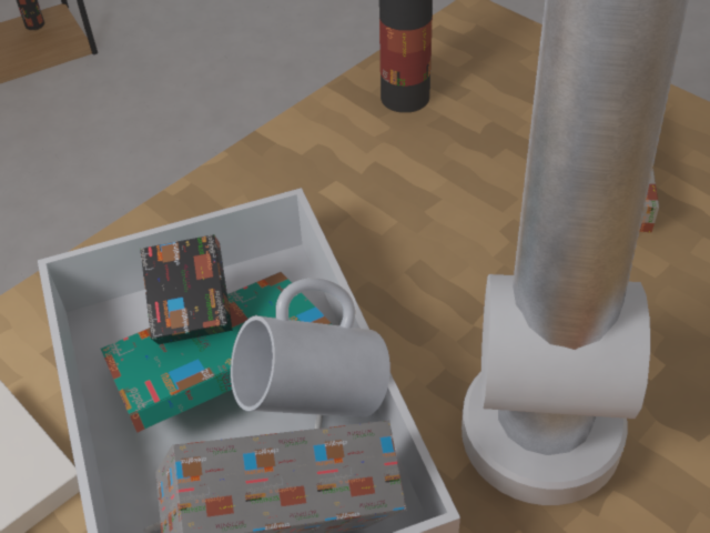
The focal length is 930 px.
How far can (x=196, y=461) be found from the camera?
640mm

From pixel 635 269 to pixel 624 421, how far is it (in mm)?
210

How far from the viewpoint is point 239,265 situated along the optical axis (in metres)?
0.958

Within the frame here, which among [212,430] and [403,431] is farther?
[212,430]

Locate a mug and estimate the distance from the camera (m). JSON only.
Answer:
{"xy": [310, 361], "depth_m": 0.724}

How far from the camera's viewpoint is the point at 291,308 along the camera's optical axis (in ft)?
2.800

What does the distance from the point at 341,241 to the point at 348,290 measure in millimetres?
152

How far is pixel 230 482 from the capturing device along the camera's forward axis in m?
0.641

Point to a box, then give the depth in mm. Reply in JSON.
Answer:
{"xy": [282, 482], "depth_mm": 652}

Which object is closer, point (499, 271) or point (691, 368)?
point (691, 368)

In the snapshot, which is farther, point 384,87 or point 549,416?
point 384,87

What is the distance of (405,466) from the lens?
78.9cm

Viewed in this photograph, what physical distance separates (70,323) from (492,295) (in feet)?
1.456

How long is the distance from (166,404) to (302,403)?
4.81 inches

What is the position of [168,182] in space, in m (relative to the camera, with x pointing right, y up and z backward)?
(-0.422, 0.189, -2.108)

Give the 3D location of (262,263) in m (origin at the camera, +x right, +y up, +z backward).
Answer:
(-0.095, 0.003, -0.959)

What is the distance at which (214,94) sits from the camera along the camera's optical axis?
7.603ft

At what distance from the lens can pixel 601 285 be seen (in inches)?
24.90

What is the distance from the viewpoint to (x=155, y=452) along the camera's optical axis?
32.05 inches
